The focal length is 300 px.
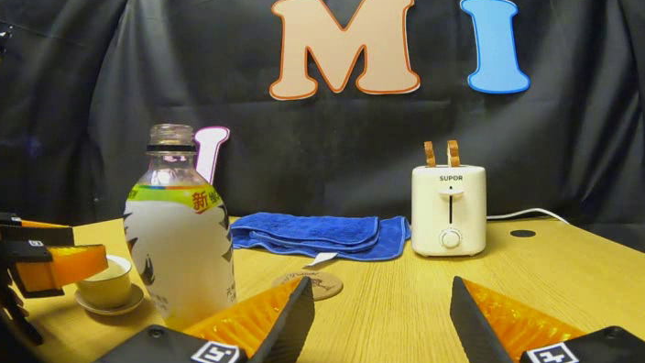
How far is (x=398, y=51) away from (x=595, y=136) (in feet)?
1.54

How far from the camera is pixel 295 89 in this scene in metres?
0.59

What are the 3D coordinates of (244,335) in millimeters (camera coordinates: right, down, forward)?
(-34, 68, 98)

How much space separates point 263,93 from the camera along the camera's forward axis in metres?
0.63

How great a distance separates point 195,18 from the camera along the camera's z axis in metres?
0.67

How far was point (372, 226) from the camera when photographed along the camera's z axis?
482 mm

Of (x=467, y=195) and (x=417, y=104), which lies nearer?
(x=467, y=195)

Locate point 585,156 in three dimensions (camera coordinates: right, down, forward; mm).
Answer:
(530, -46, 416)

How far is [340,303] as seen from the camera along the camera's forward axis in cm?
27.8

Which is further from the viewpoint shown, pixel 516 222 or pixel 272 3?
pixel 272 3

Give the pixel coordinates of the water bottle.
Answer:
[180, 236]

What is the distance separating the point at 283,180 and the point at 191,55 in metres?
0.48

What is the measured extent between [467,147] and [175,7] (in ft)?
3.16

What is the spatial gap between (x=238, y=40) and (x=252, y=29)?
4.6 cm

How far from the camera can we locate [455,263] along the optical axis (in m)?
0.34

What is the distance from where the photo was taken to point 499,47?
0.45 m

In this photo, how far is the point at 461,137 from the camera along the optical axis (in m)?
0.52

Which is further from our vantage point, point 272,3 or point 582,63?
point 272,3
